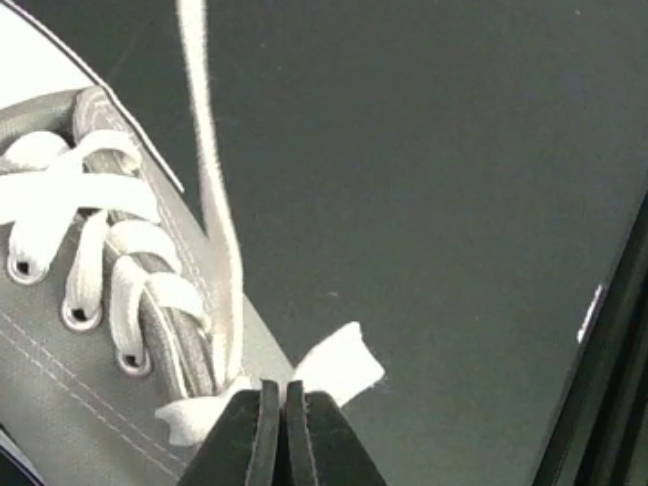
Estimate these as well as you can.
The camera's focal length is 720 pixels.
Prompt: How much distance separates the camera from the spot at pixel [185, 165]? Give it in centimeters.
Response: 24.7

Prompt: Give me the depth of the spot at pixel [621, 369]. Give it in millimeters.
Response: 338

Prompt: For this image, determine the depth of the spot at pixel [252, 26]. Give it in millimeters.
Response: 295

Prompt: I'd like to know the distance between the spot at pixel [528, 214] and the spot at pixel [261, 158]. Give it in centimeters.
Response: 14.7

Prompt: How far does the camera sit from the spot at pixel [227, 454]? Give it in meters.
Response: 0.075

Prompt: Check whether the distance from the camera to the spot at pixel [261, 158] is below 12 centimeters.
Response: no

